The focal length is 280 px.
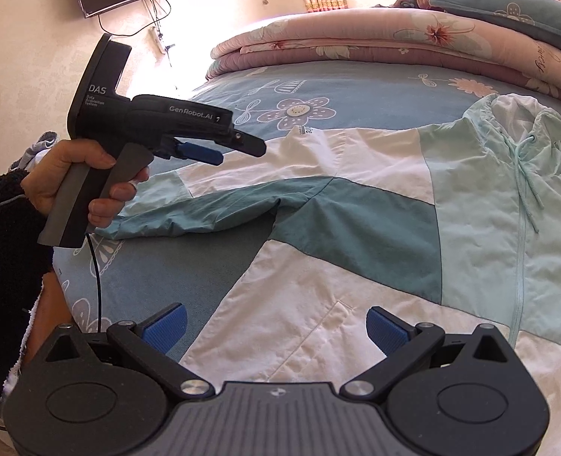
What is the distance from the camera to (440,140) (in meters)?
0.348

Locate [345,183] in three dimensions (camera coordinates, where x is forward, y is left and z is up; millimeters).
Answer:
(330, -78, 55)

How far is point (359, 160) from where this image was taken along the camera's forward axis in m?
0.364

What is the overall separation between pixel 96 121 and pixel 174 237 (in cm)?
21.9

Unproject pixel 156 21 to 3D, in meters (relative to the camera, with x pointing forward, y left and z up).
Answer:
(1.258, 0.762, 1.306)

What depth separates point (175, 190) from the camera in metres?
0.442

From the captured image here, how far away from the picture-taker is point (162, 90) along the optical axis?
1.504 m

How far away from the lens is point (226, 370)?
21.6 cm

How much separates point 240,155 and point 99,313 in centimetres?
32.5

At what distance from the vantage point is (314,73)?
0.765 meters

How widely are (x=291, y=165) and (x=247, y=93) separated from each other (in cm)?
49.7

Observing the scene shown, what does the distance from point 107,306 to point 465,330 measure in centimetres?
41.5

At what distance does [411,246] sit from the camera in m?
0.253

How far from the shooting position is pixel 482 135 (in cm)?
32.6

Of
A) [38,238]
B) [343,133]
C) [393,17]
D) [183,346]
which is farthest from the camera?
[393,17]

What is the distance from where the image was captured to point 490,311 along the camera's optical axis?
7.23 inches

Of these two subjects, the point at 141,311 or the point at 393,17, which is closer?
the point at 141,311

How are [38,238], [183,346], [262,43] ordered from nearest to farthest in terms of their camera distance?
1. [38,238]
2. [183,346]
3. [262,43]

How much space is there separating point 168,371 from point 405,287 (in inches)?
8.60

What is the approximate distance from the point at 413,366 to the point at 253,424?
0.047m

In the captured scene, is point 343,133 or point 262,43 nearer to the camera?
point 343,133

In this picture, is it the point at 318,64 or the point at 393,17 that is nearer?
the point at 393,17

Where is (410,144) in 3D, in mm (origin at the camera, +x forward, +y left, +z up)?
(368, -191, 124)
